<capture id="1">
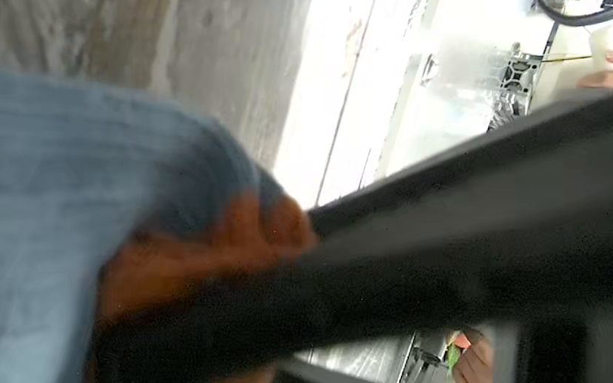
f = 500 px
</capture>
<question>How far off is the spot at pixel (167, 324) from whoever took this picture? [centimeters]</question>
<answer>about 6.5 cm</answer>
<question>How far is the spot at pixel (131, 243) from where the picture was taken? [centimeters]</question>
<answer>about 7.0 cm</answer>
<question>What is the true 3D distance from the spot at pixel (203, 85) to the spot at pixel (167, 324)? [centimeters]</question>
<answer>about 4.2 cm</answer>
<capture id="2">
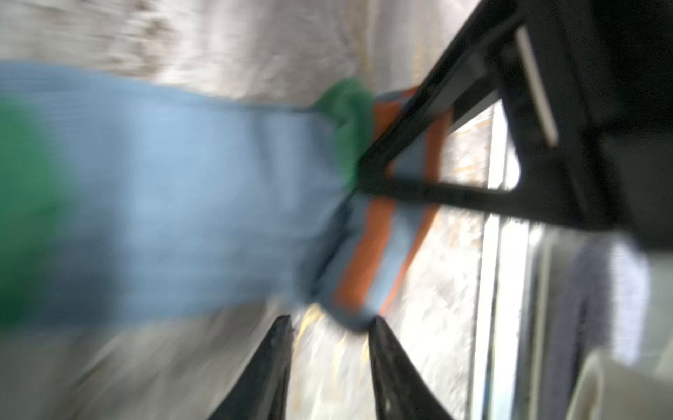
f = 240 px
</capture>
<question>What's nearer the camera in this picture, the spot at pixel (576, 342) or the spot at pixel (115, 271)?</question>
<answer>the spot at pixel (115, 271)</answer>
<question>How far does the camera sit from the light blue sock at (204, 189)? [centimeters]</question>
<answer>about 10.8 cm</answer>
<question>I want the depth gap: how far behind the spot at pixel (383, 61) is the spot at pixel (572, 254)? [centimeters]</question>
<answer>about 2.7 cm</answer>
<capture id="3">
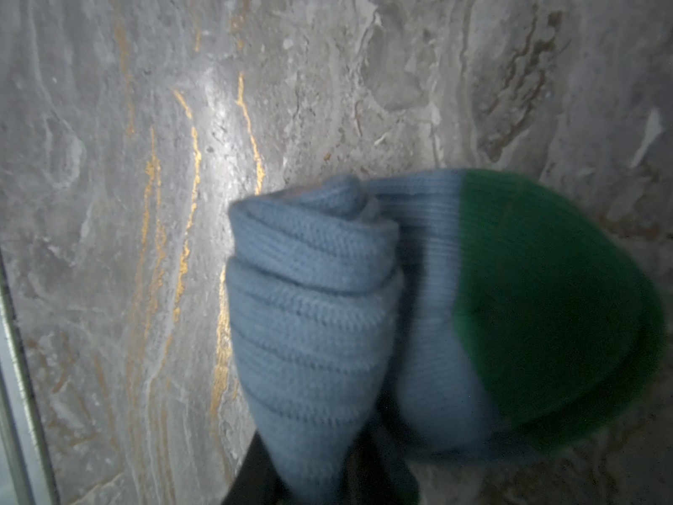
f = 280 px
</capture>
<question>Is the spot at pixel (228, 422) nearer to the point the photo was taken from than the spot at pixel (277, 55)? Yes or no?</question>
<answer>no</answer>
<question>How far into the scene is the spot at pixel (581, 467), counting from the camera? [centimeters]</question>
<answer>about 10.7 cm</answer>
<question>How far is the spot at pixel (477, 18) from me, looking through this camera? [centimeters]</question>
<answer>about 8.8 cm</answer>
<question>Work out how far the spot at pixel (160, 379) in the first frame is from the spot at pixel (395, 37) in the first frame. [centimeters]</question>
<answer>about 15.4 cm</answer>
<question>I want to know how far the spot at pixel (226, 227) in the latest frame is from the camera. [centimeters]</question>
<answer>about 10.1 cm</answer>
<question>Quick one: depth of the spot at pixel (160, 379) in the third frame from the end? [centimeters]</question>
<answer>about 6.6 cm</answer>
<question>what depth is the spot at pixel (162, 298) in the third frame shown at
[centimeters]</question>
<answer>about 10.7 cm</answer>
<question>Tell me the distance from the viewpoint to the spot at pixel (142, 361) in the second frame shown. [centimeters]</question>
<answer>about 10.3 cm</answer>
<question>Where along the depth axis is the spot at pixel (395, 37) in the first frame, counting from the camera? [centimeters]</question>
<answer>about 19.3 cm</answer>
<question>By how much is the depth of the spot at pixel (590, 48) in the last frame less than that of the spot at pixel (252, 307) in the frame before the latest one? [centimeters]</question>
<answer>2.8 cm</answer>
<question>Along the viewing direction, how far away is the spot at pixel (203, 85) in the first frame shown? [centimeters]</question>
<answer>about 8.8 cm</answer>
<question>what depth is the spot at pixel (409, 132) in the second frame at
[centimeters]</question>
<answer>about 9.8 cm</answer>
